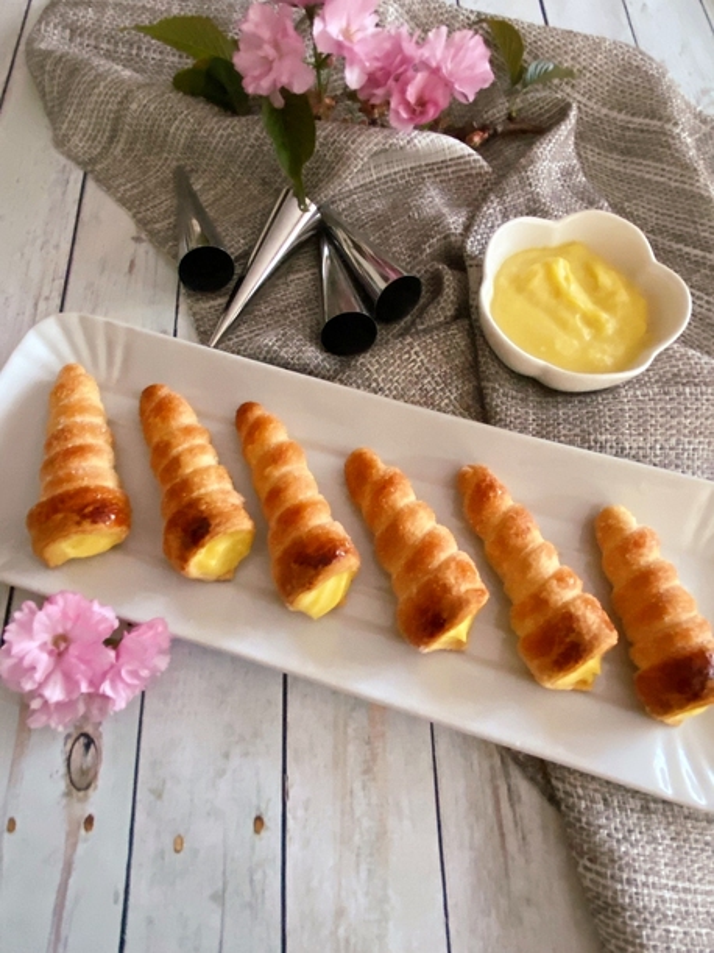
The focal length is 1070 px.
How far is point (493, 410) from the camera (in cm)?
50.6
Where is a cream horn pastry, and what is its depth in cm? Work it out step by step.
Pixel: (537, 588)
Opposite edges: (470, 467), (591, 685)
Span in the image = √((591 − 470)² + (685 − 467)²) = 249 px
Real span ≈ 10.3 cm
Distance from the camera = focal length × real span / span in the image = 1070 × 10.3 / 249 = 44.3 cm
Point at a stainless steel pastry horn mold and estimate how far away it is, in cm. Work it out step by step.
Pixel: (268, 255)
Opposite edges: (209, 347), (307, 200)
Span in the image = √((307 − 209)² + (347 − 200)²) = 177 px
Real span ≈ 8.8 cm
Distance from the camera = focal length × real span / span in the image = 1070 × 8.8 / 177 = 53.2 cm
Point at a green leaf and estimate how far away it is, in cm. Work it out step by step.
Pixel: (292, 136)
Opposite edges: (286, 89), (301, 203)
Span in the image = √((301 − 286)² + (203 − 89)²) = 115 px
Real span ≈ 5.4 cm
Distance from the camera = focal length × real span / span in the image = 1070 × 5.4 / 115 = 50.2 cm
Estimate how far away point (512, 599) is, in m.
0.452
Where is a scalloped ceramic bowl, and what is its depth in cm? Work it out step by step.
Pixel: (615, 253)
Opposite edges: (484, 278), (691, 303)
Span in the image = √((691 − 484)² + (303 − 278)²) = 209 px
Real span ≈ 10.1 cm
Distance from the camera = focal length × real span / span in the image = 1070 × 10.1 / 209 = 51.7 cm
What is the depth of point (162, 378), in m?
0.504
